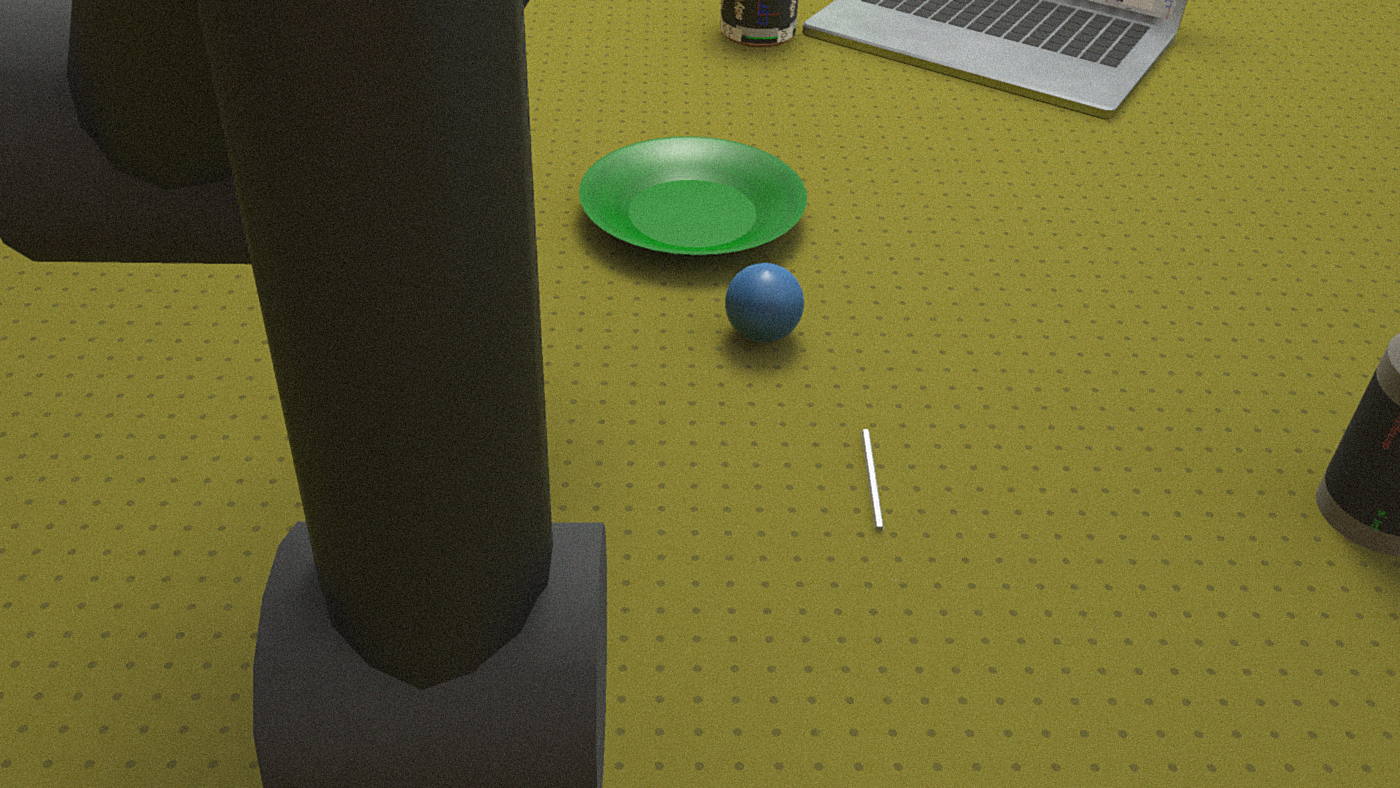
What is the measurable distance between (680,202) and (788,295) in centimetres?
19.3

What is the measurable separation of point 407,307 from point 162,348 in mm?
586

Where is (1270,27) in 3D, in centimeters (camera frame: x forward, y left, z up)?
(125.5, -58.2, 37.4)

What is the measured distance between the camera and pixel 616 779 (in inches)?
22.24

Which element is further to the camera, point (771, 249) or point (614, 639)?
point (771, 249)

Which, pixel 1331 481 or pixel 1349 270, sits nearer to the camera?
pixel 1331 481

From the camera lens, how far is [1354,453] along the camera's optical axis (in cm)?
68.1

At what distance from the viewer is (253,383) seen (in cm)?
77.2

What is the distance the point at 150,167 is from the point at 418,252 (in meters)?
0.156

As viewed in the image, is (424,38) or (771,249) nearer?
(424,38)

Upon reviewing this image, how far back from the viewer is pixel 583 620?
0.364 meters

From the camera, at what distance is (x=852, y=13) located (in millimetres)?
1218

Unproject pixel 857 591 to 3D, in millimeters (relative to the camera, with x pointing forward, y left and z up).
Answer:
(657, -84, -105)

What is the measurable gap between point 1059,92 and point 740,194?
1.115 feet

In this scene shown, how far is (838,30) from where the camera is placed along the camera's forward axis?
118.5 centimetres

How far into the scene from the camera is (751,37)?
3.835ft

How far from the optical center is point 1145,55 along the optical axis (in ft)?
3.819
